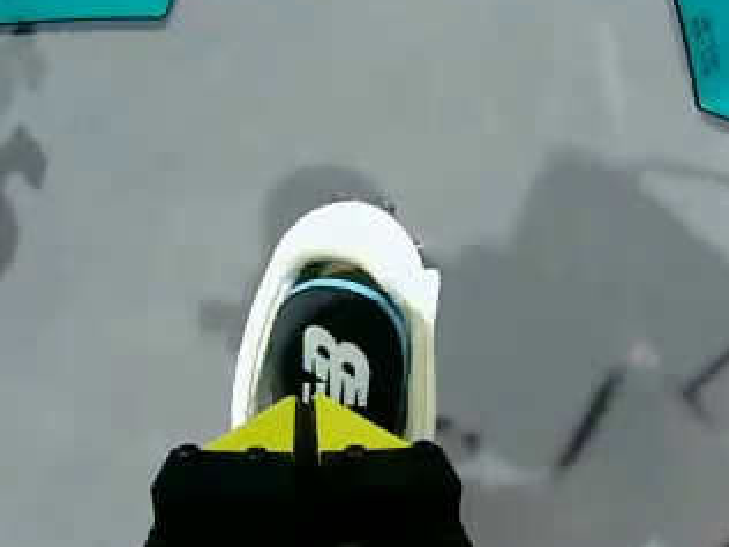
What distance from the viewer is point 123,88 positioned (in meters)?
0.285

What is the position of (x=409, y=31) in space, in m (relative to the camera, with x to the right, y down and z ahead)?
(0.033, -0.157, 0.292)

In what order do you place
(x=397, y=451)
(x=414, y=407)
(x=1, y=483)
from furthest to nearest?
1. (x=1, y=483)
2. (x=414, y=407)
3. (x=397, y=451)

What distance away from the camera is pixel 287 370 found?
0.189 metres

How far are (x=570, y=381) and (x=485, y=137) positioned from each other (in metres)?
0.156

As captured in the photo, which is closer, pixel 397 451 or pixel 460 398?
pixel 397 451

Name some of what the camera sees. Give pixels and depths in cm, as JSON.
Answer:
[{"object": "insole", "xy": [337, 347], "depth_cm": 18.5}, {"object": "shoe", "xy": [342, 245], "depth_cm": 16.1}]

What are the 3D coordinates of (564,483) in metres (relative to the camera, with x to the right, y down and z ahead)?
(0.125, 0.130, 0.264)

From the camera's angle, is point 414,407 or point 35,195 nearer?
point 414,407

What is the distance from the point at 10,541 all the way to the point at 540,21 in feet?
1.745

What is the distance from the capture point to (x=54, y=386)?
262 mm

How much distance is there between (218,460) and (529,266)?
233 millimetres

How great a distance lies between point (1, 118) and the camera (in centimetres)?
28.0

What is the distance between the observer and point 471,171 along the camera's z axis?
283 millimetres

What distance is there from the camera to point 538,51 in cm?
29.3

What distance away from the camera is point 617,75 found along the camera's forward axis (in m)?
0.292

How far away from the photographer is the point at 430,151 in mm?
283

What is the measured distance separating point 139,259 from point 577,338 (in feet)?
0.877
